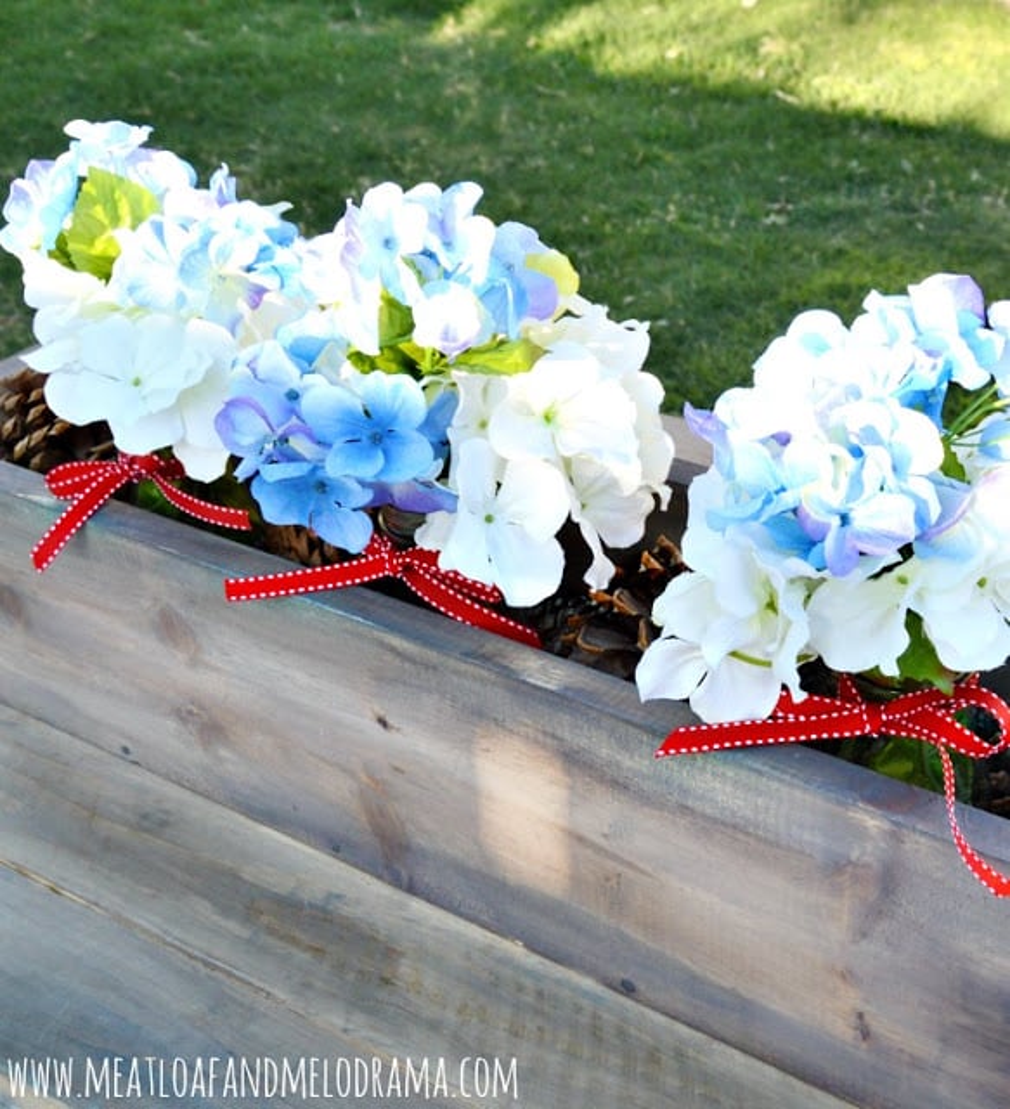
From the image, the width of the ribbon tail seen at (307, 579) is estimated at 0.011 m.
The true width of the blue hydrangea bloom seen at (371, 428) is 0.056 m.
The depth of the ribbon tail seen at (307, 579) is 0.906 m.
